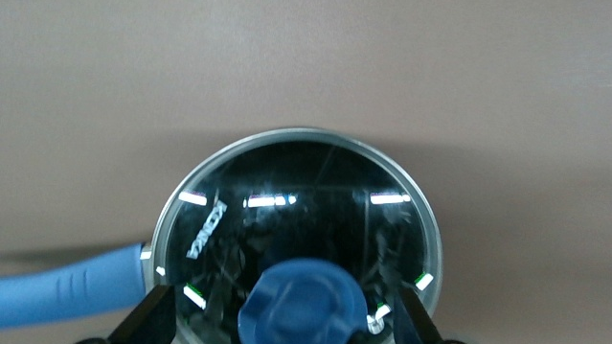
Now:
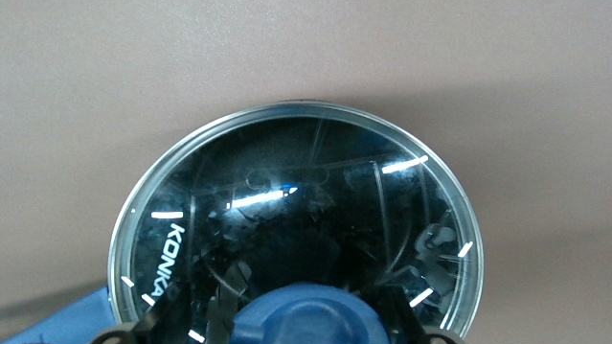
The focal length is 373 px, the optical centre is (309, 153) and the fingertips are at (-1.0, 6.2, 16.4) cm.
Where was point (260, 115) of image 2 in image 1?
[290, 135]
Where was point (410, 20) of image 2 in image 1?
[417, 85]
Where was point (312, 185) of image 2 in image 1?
[314, 200]
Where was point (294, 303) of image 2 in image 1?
[301, 272]
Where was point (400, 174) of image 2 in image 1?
[384, 207]
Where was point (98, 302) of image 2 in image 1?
[131, 259]
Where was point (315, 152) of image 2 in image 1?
[322, 174]
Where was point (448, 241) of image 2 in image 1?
[415, 264]
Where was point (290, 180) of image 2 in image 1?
[298, 193]
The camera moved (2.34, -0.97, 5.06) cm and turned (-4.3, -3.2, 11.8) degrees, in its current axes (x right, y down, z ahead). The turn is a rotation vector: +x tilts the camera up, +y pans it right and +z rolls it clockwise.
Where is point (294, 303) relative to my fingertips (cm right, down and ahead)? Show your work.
Match in image 1: (301, 272)
Lens distortion: small
With the camera's turn undone = (301, 272) rotated by (4.3, 3.2, -11.8) degrees = (343, 239)
Shift in y = 239 - 303 = -64 px
Pixels from centre = 239 - 153 = 86 px
Depth = (focal length × move down - pixels from centre × move ahead) / shift = (373 × (-0.97) - 86 × 5.06) / (-64) = (-361.81 - 435.16) / (-64) = -796.97 / (-64) = 12.5 cm
Right of the camera = (x - centre x) × depth / focal length = (294 - 309) × 12.5 / 373 = -0.5 cm
Down from the camera = (y - centre y) × depth / focal length = (303 - 153) × 12.5 / 373 = 5.0 cm
From the fingertips = (right, down, depth) - fingertips = (-0.5, 5.0, 12.5) - (-1.0, 6.2, 16.4) = (0.5, -1.2, -3.9) cm
Would the fingertips close on that exact spot? maybe
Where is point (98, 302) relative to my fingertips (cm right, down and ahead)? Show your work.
Match in image 1: (131, 259)
Lens distortion: small
With the camera's turn undone = (131, 259) rotated by (4.3, 3.2, -11.8) degrees = (181, 258)
Shift in x = 181 - 98 = 83 px
Pixels from centre = 181 - 309 = -128 px
Depth = (focal length × move right - pixels from centre × move ahead) / shift = (373 × 2.34 - (-128) × 5.06) / 83 = (872.82 - (-647.68)) / 83 = 1520.5 / 83 = 18.3 cm
Right of the camera ≈ -10.5 cm
Down from the camera ≈ 7.4 cm
From the fingertips = (right, down, depth) - fingertips = (-10.5, 7.4, 18.3) - (-1.0, 6.2, 16.4) = (-9.5, 1.2, 1.9) cm
Would the fingertips close on that exact spot? no
